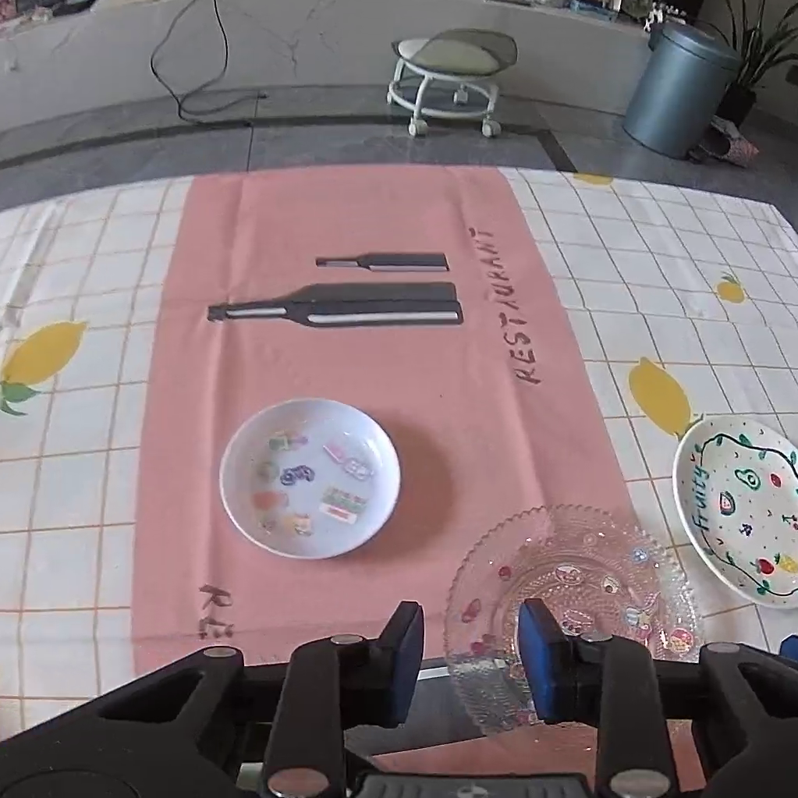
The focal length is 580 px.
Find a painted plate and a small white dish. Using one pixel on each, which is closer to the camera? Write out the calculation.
Painted plate: at (756, 508), depth ≈ 36.4 cm
Small white dish: at (310, 470), depth ≈ 31.2 cm
Depths: 31.2 < 36.4
Closer: small white dish
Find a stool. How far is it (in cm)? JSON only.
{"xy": [461, 58], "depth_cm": 113.1}
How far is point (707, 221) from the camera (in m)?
0.553
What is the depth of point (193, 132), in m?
1.105
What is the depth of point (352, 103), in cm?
126.5
